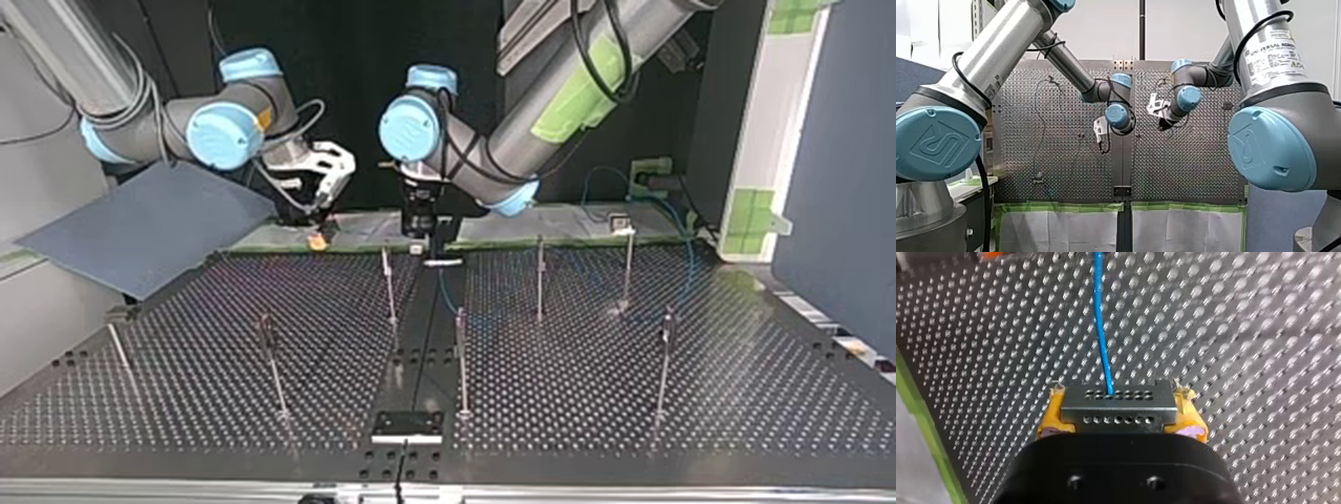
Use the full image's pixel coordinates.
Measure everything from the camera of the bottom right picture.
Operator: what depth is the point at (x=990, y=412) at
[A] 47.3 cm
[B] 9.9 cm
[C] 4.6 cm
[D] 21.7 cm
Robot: A
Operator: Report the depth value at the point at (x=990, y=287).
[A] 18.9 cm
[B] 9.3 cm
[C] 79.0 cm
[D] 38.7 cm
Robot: D
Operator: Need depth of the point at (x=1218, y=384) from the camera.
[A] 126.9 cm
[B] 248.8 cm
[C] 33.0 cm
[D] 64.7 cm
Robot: C
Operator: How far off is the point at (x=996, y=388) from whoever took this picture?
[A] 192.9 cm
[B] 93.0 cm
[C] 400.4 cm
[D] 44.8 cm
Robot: D
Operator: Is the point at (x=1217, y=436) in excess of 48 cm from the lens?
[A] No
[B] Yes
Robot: A
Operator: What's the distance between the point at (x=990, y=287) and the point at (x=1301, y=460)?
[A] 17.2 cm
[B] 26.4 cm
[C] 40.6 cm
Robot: C
